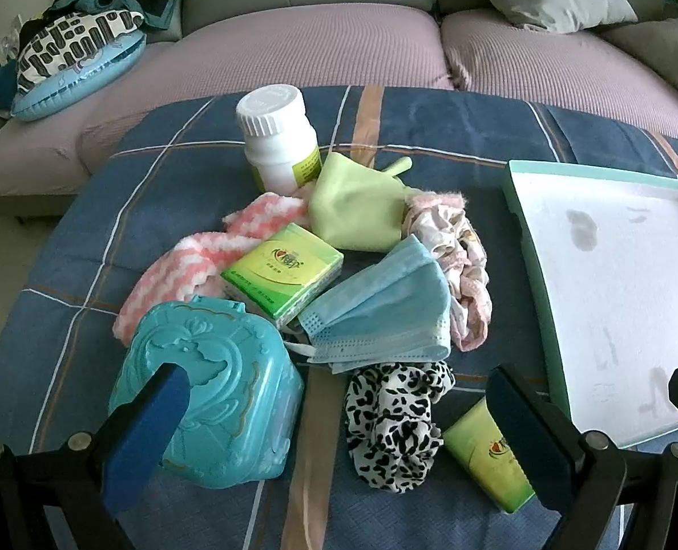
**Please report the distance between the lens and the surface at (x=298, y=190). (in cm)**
about 26.5 centimeters

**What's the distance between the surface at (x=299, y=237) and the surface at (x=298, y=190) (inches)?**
about 2.5 inches

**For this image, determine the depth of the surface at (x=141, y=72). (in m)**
about 0.595 meters

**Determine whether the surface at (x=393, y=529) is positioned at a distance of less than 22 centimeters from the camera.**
yep

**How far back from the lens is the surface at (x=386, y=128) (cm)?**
about 32.9 centimeters

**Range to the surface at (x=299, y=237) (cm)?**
about 21.7 centimeters

